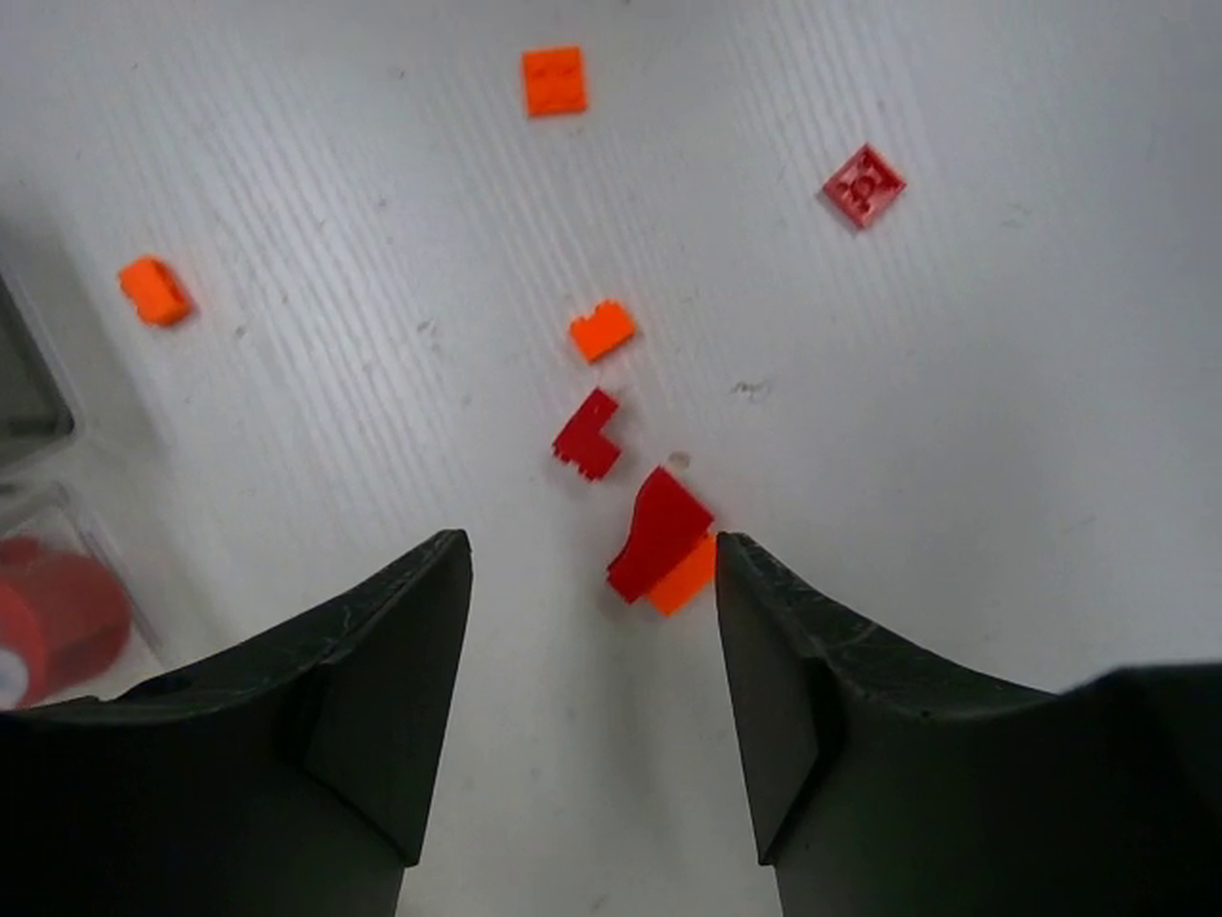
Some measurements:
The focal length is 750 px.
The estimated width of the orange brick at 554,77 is 1.6 cm.
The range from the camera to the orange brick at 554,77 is 19.8 cm.
